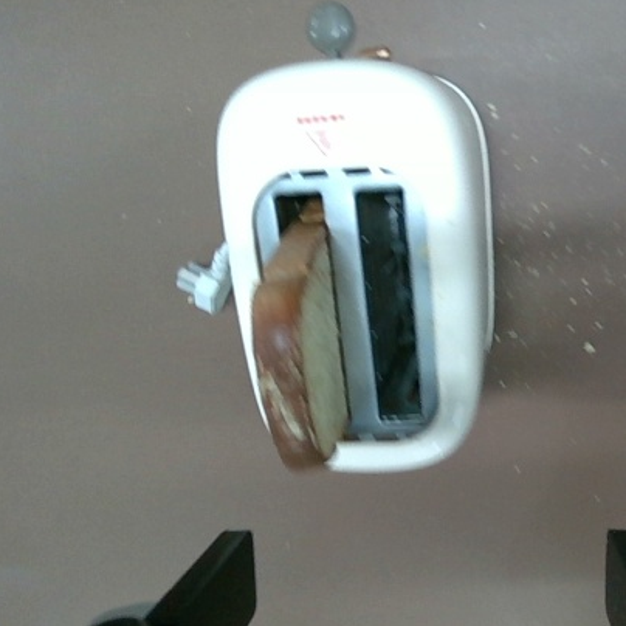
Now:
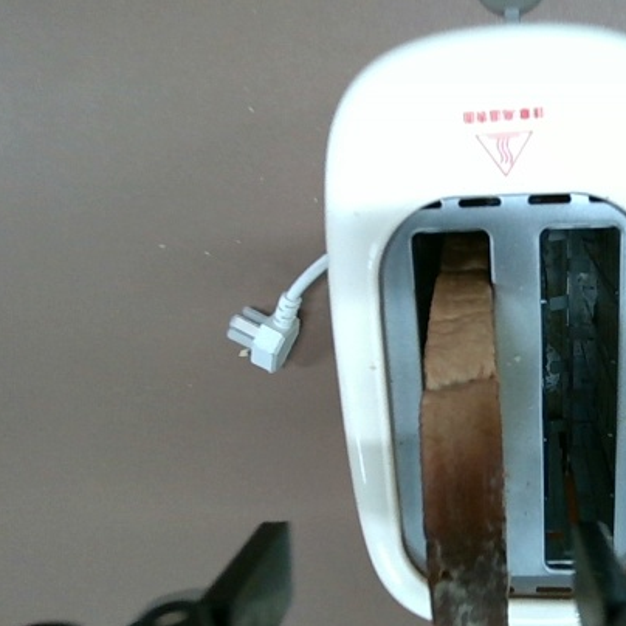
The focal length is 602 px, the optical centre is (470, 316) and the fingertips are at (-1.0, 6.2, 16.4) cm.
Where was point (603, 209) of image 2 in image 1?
[391, 178]
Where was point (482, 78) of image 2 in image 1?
[308, 95]
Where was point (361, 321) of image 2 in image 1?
[245, 254]
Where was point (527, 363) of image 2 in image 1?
[353, 279]
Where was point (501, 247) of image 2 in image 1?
[330, 203]
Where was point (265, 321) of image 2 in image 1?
[204, 272]
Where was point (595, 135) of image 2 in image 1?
[378, 130]
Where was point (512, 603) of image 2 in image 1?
[356, 444]
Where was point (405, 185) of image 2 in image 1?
[265, 162]
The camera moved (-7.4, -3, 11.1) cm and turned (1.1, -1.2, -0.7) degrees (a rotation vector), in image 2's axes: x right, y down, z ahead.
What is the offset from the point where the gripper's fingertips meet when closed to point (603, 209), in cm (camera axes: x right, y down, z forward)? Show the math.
Match in image 1: (391, 178)
Lens distortion: small
With the camera's turn undone = (391, 178) rotated by (-1.1, 1.2, 0.7) degrees = (406, 190)
Disparity in x = 406 - 603 = -197 px
Pixels from centre = 406 - 470 = -64 px
Depth = (focal length * move right - pixels from centre * move ahead) / disparity = (602 * (-7.4) - (-64) * 11.1) / (-197) = (-4454.8 - (-710.4)) / (-197) = -3744.4 / (-197) = 19.0 cm
Right of the camera = (x - centre x) * depth / focal length = (603 - 470) * 19.0 / 602 = 4.2 cm
Down from the camera = (y - centre y) * depth / focal length = (209 - 316) * 19.0 / 602 = -3.4 cm
From the fingertips = (right, down, depth) - fingertips = (4.2, -3.4, 19.0) - (-1.0, 6.2, 16.4) = (5.2, -9.6, 2.6) cm
Between the fingers? no
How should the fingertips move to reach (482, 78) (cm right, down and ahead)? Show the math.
Match in image 1: (308, 95)
Lens distortion: small
With the camera's turn undone = (308, 95) rotated by (-1.1, 1.2, 0.7) degrees = (325, 107)
Disparity in x = 325 - 482 = -157 px
Pixels from centre = 325 - 470 = -145 px
Depth = (focal length * move right - pixels from centre * move ahead) / disparity = (602 * (-7.4) - (-145) * 11.1) / (-157) = (-4454.8 - (-1609.5)) / (-157) = -2845.3 / (-157) = 18.1 cm
Right of the camera = (x - centre x) * depth / focal length = (482 - 470) * 18.1 / 602 = 0.4 cm
Down from the camera = (y - centre y) * depth / focal length = (78 - 316) * 18.1 / 602 = -7.2 cm
From the fingertips = (right, down, depth) - fingertips = (0.4, -7.2, 18.1) - (-1.0, 6.2, 16.4) = (1.4, -13.4, 1.7) cm
Between the fingers? no
